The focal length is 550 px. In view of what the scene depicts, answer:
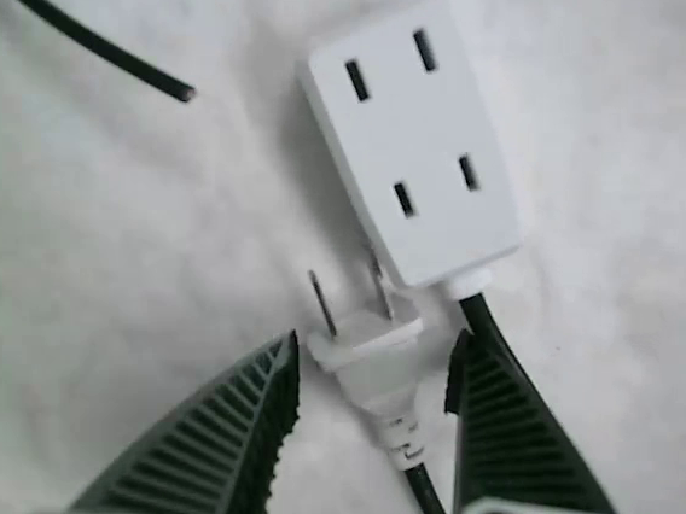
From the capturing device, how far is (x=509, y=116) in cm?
10.8

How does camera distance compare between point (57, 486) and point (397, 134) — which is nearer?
point (397, 134)

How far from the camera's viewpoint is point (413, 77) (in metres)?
0.095

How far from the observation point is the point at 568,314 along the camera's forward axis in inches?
4.83

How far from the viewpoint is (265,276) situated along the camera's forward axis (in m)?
0.119

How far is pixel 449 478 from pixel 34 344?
106 millimetres

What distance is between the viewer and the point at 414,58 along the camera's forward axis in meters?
0.094

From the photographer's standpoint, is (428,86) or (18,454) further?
(18,454)

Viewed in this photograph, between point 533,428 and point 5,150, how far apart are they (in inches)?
4.38

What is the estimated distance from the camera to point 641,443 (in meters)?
0.138

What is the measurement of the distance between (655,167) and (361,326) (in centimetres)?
6.7

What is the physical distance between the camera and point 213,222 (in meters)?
0.114

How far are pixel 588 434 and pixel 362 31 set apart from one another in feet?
0.355

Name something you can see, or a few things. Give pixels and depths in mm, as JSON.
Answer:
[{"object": "white outlet block", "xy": [410, 140], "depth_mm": 99}, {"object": "white two-prong plug", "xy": [364, 348], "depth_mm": 117}]

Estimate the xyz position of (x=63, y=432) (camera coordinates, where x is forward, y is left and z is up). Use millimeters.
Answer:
(133, 68, -43)

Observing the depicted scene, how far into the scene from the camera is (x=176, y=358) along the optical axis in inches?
4.95

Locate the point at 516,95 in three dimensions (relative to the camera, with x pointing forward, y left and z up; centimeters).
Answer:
(10.6, -3.3, 3.1)
